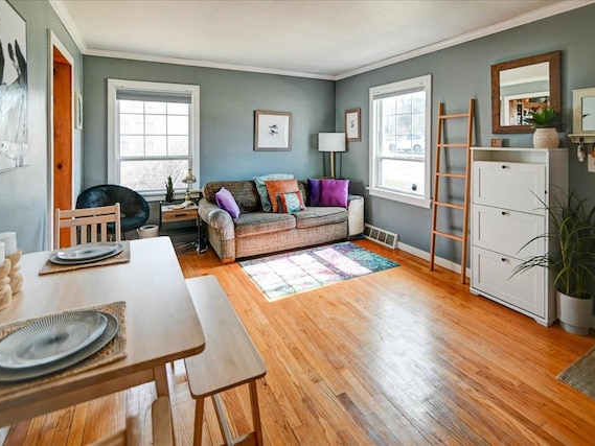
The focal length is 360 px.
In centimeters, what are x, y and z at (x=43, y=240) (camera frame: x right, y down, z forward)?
(-179, 13, 255)

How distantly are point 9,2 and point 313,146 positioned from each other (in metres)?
4.22

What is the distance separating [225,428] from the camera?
1.55m

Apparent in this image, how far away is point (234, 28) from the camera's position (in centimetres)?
336

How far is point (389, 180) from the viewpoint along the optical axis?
4.84m

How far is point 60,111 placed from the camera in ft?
11.1

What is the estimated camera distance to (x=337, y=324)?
2.75 m

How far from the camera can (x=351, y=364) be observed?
2.24m

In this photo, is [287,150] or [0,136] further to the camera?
[287,150]

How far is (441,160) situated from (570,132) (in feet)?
4.31

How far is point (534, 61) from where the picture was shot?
2.90 m

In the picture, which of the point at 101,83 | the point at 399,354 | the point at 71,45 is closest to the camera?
the point at 399,354

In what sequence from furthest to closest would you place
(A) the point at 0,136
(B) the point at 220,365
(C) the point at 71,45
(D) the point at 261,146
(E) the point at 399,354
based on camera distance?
1. (D) the point at 261,146
2. (C) the point at 71,45
3. (E) the point at 399,354
4. (A) the point at 0,136
5. (B) the point at 220,365

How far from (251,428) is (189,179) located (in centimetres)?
335

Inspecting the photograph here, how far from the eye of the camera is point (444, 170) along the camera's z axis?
3904 mm

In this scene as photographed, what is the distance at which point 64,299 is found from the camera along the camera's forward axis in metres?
1.25

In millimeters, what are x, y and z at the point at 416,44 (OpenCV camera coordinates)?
(1275, -1910, 3808)

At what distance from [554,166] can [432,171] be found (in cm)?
150

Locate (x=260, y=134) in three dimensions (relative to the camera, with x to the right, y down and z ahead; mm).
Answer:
(-530, -1290, 5207)

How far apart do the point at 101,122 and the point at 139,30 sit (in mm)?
1367

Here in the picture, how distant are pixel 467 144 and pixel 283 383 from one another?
2822 millimetres

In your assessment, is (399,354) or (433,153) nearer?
(399,354)

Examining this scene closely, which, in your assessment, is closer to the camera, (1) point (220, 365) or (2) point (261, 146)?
(1) point (220, 365)
